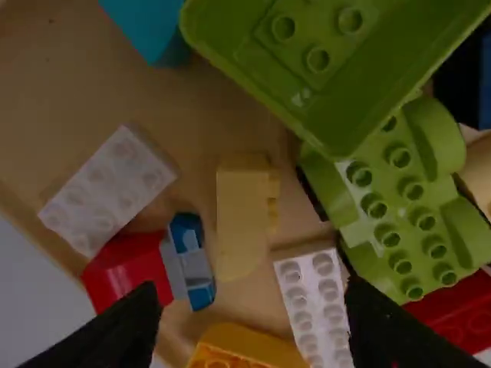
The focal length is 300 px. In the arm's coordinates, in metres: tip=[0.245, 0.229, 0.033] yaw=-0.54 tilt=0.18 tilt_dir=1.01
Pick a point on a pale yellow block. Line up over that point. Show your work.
Pale yellow block: at (241, 219)
Going straight down, the gripper lands at: (253, 252)
Offset right in the image ≈ -0.004 m
Offset up in the image ≈ 0.015 m
Image right, in the arm's axes = (cos(yaw), sin(yaw)) = (cos(-0.54), sin(-0.54)) = (0.858, -0.514)
Image up, in the arm's axes = (-sin(yaw), cos(yaw)) = (0.514, 0.858)
Move = offset right * image right + offset up * image up = -0.004 * (0.858, -0.514) + 0.015 * (0.514, 0.858) = (0.004, 0.015) m
New position = tip + move = (0.245, 0.229) + (0.004, 0.015) = (0.249, 0.244) m
Distance to move = sqrt(0.004^2 + 0.015^2) = 0.016 m
Lined up already (within 0.02 m)? 0.016 < 0.02, so yes
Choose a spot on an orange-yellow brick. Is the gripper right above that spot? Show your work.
Orange-yellow brick: at (230, 354)
Going straight down, the gripper lands at: (253, 252)
Offset right in the image ≈ -0.012 m
Offset up in the image ≈ -0.066 m
Image right, in the arm's axes = (cos(yaw), sin(yaw)) = (cos(-0.54), sin(-0.54)) = (0.858, -0.514)
Image up, in the arm's axes = (-sin(yaw), cos(yaw)) = (0.514, 0.858)
Move = offset right * image right + offset up * image up = -0.012 * (0.858, -0.514) + (-0.066) * (0.514, 0.858) = (-0.044, -0.050) m
New position = tip + move = (0.245, 0.229) + (-0.044, -0.050) = (0.201, 0.179) m
Distance to move = sqrt((-0.044)^2 + (-0.050)^2) = 0.067 m
Lined up (within 0.02 m)? 0.067 >= 0.02, so no
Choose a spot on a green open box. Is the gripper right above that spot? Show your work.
Green open box: at (315, 70)
Going straight down, the gripper lands at: (253, 252)
Offset right in the image ≈ 0.023 m
Offset up in the image ≈ 0.070 m
Image right, in the arm's axes = (cos(yaw), sin(yaw)) = (cos(-0.54), sin(-0.54)) = (0.858, -0.514)
Image up, in the arm's axes = (-sin(yaw), cos(yaw)) = (0.514, 0.858)
Move = offset right * image right + offset up * image up = 0.023 * (0.858, -0.514) + 0.070 * (0.514, 0.858) = (0.056, 0.048) m
New position = tip + move = (0.245, 0.229) + (0.056, 0.048) = (0.301, 0.277) m
Distance to move = sqrt(0.056^2 + 0.048^2) = 0.074 m
Lined up (within 0.02 m)? 0.074 >= 0.02, so no
